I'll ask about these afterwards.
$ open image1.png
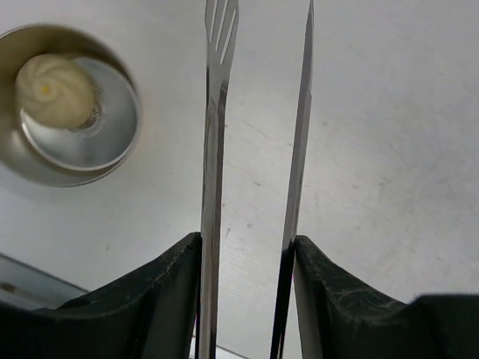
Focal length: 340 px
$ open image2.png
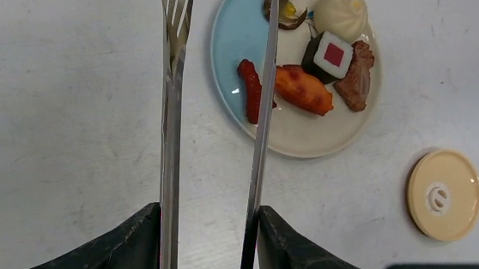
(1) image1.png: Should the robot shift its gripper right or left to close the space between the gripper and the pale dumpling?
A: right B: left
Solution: B: left
